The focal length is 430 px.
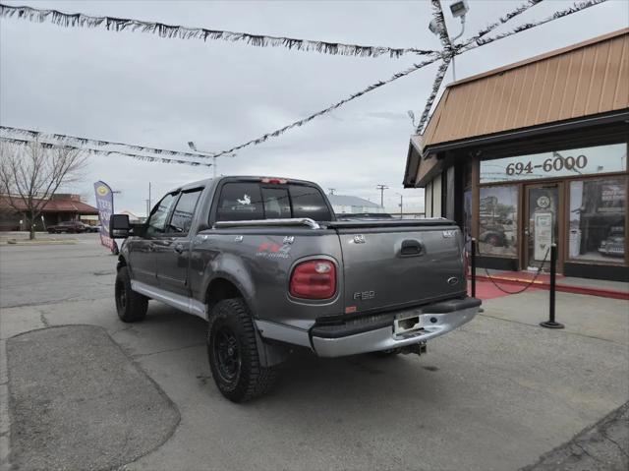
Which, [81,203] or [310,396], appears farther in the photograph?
[81,203]

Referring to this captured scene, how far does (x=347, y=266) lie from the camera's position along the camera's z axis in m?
2.96

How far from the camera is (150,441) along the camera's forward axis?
297 cm

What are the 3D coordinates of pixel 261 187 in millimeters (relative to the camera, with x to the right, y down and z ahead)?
(-580, -531, 4754)

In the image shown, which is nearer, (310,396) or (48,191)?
(310,396)

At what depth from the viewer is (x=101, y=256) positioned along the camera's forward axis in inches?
747

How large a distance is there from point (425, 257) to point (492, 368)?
1.76 meters

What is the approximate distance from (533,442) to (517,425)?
25 cm

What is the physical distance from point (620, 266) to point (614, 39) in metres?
4.41

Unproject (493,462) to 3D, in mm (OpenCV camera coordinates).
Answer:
(1128, 1428, 2713)

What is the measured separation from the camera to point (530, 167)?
10164mm

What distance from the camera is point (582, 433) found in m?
3.10

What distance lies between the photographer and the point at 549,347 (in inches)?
198

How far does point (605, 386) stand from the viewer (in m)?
3.90

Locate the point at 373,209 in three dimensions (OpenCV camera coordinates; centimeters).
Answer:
(574, -246, 4159)

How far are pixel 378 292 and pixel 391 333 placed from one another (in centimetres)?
31

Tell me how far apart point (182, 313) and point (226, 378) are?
3530 mm

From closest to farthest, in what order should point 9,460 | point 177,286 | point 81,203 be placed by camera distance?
point 9,460 < point 177,286 < point 81,203

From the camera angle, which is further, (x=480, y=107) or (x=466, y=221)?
(x=466, y=221)

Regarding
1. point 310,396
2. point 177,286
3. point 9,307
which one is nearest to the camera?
point 310,396

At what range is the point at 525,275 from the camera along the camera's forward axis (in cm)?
973

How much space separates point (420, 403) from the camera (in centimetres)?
355

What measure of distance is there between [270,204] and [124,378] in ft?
7.42
